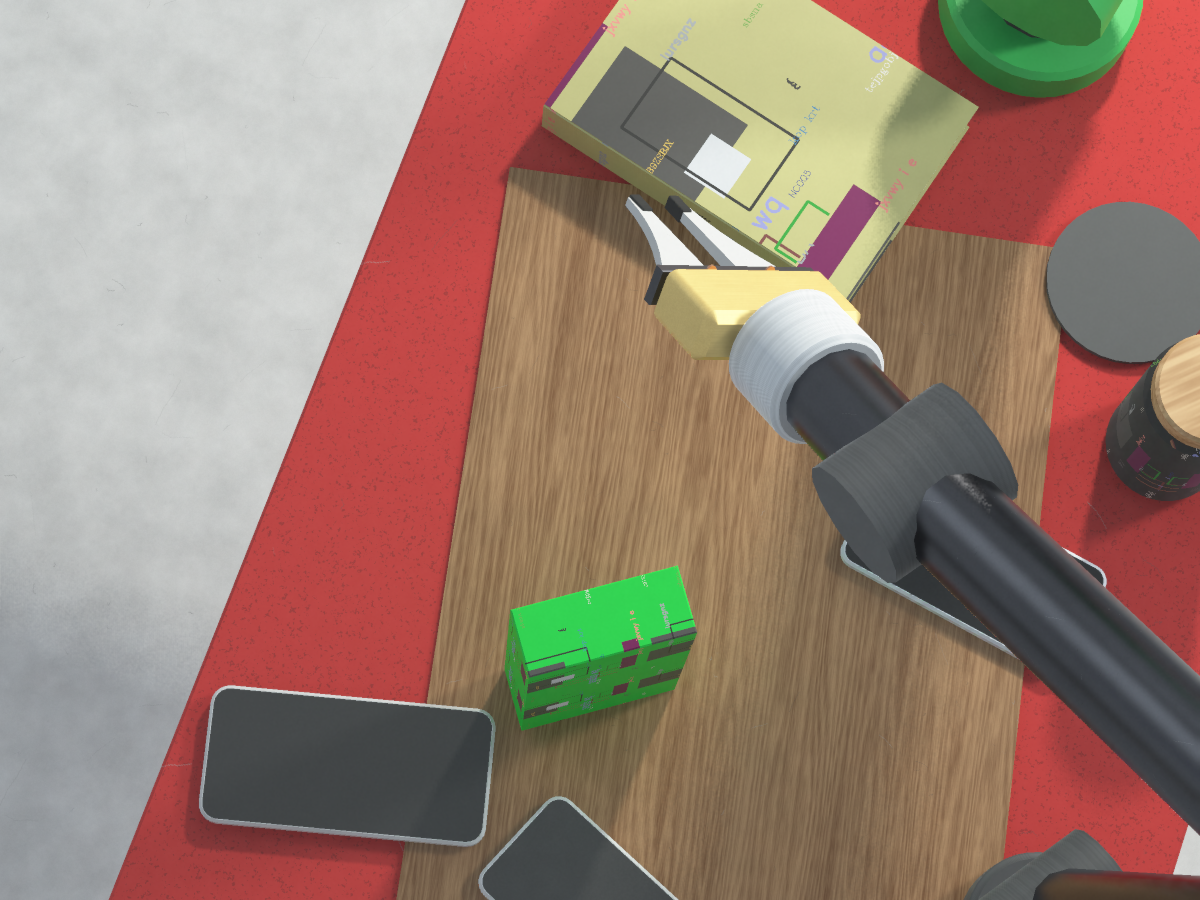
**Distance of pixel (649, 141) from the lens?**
Looks like 1.84 m.

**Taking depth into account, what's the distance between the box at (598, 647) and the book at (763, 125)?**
My estimate is 0.37 m.

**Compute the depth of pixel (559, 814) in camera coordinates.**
Roughly 1.77 m.

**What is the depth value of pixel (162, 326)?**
Estimated at 2.71 m.

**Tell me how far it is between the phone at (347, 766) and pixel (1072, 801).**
Looks like 0.41 m.

